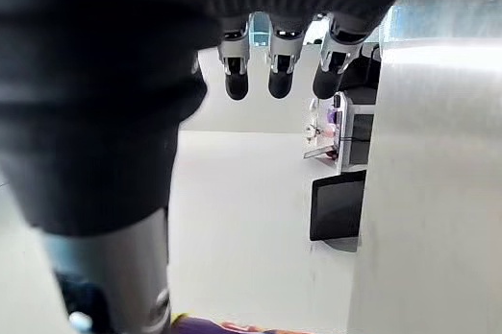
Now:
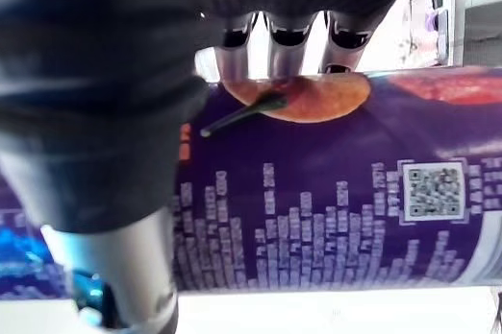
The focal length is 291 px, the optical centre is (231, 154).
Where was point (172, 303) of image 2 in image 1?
on the gripper
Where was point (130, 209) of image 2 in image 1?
on the gripper
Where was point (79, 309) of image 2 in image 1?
on the gripper
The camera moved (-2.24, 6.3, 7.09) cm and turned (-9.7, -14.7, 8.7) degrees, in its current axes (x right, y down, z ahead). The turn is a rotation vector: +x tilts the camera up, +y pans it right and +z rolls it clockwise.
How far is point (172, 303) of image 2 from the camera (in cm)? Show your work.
In image 1: it moves with the camera, so can't triangulate
Estimated depth ≈ 7.9 cm
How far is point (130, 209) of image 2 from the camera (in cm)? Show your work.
In image 1: it moves with the camera, so can't triangulate
Estimated depth ≈ 6.0 cm
